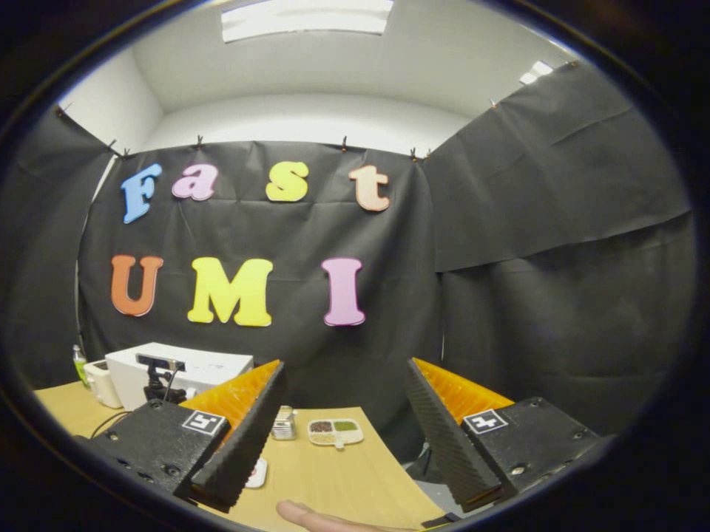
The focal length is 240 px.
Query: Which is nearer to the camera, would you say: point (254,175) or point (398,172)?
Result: point (254,175)
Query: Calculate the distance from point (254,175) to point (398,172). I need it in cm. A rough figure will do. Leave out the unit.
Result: 75
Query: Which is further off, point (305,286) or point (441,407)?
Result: point (305,286)
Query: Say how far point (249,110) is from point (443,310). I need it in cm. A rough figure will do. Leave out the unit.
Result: 194
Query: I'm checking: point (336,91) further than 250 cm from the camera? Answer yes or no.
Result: no
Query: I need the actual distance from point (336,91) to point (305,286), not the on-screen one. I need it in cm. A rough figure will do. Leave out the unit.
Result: 190
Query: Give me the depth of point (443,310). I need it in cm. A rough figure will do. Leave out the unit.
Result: 103
